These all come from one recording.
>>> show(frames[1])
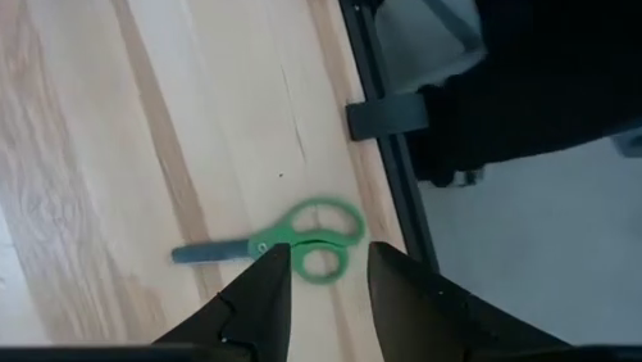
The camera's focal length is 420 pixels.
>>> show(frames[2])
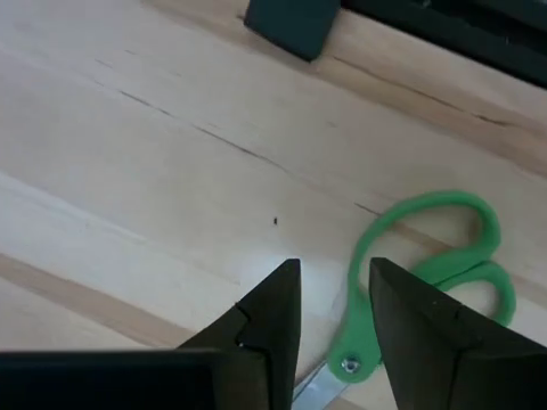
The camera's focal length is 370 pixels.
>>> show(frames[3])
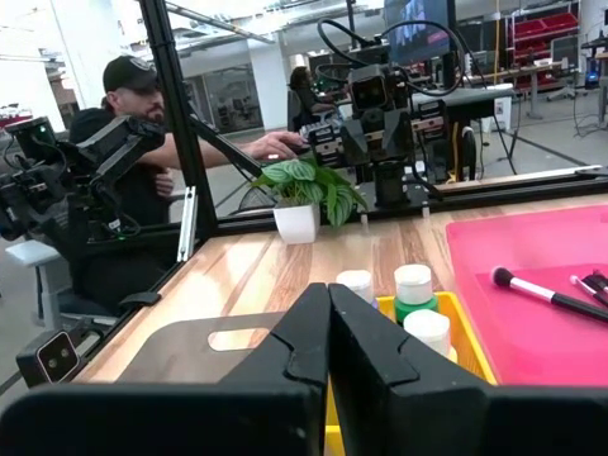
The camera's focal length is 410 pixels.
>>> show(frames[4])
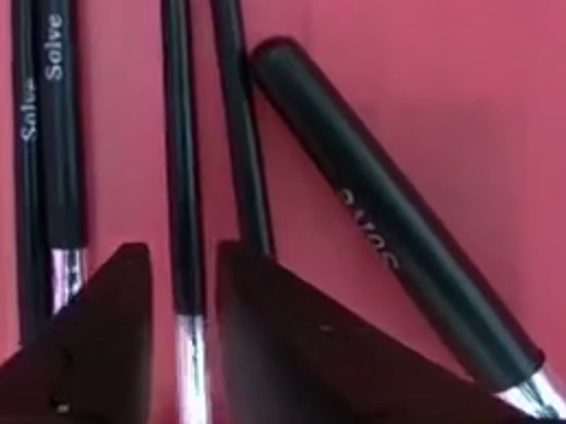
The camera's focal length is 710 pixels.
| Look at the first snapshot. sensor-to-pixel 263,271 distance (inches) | 3 |
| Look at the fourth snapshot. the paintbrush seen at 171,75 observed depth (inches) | 5 |
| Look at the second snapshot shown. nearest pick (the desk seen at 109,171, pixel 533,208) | pixel 533,208 |
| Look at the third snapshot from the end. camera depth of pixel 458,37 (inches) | 4 |
